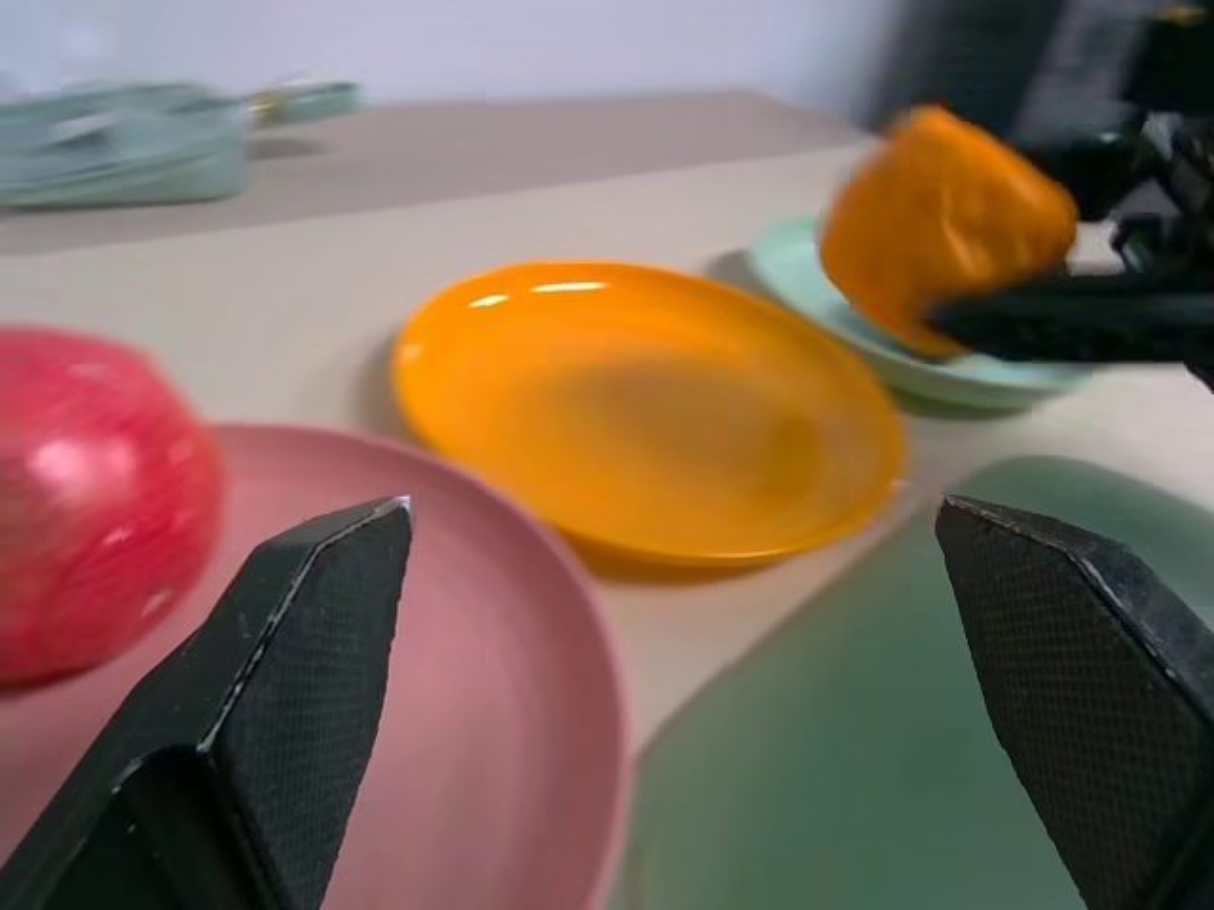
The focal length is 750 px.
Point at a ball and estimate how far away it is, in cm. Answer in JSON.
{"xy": [110, 491], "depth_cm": 15.5}
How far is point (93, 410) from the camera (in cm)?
15.6
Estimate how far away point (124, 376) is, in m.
0.167
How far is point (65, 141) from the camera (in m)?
0.397
